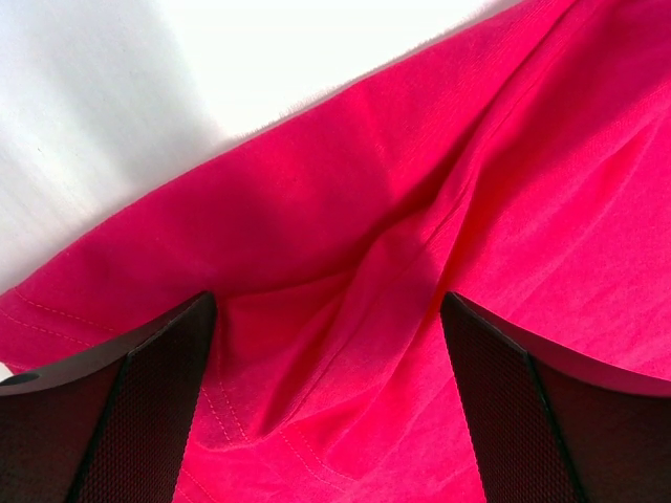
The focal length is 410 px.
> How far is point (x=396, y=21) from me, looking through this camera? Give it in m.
0.14 meters
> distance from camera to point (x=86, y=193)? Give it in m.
0.13 meters
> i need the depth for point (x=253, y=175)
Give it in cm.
13 centimeters
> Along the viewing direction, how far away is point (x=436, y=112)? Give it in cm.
14 centimeters
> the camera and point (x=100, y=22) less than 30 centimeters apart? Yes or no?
yes
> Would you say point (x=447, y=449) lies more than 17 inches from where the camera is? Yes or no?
no
